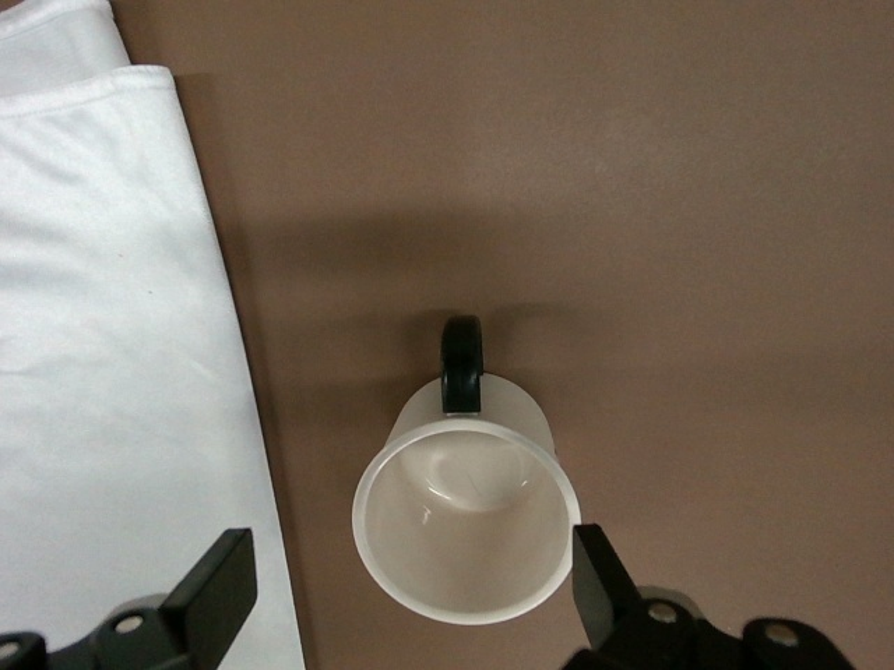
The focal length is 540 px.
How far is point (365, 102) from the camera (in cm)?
26.7
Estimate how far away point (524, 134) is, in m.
0.27
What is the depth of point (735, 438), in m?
0.29
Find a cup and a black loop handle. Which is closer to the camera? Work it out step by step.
Cup: at (467, 510), depth ≈ 31.2 cm
Black loop handle: at (461, 338), depth ≈ 23.2 cm
Depths: 23.2 < 31.2
Answer: black loop handle
